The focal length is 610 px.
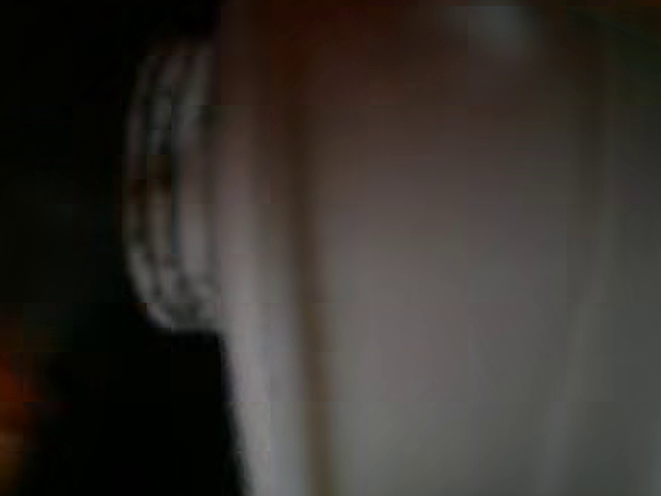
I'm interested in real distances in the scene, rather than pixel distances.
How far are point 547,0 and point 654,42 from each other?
13 mm

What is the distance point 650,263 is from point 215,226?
0.046 metres

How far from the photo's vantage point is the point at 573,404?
0.063 m

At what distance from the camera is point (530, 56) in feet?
0.209

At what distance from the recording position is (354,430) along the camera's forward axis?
0.065 metres

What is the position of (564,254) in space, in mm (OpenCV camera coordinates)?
(24, 1, 60)

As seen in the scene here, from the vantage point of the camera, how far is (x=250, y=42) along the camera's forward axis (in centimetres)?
6.7

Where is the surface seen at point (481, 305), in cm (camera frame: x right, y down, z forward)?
(1.6, 0.6, 6.2)

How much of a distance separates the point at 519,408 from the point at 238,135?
0.042m

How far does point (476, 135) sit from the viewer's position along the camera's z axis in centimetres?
6.3

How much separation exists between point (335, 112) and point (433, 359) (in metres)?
0.028

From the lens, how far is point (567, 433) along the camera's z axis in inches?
2.51

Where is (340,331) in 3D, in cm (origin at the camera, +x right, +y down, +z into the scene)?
(0.1, 0.9, 6.4)

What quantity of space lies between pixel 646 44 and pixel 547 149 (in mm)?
19

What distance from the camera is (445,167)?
63 millimetres

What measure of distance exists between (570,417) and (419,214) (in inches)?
1.08

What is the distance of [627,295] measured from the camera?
0.202 ft

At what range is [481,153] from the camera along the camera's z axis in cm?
6.2
